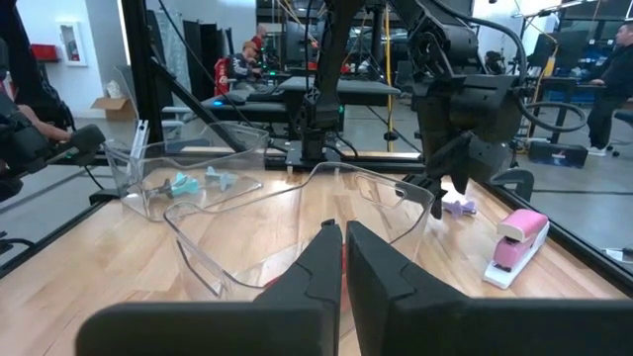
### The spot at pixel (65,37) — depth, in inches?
182.0in

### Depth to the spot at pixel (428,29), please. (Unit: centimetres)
40.9cm

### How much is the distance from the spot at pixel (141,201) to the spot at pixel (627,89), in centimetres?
503.2cm

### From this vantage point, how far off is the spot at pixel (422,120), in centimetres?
44.1cm

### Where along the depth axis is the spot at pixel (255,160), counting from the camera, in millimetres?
638mm

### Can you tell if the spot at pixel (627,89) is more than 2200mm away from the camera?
yes

